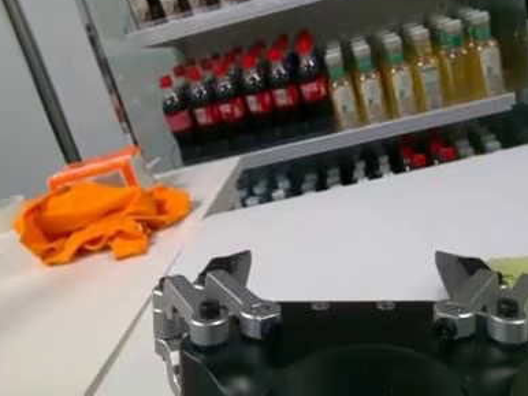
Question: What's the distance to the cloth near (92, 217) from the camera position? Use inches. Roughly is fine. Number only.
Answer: 26

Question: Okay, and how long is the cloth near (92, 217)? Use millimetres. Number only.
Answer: 240

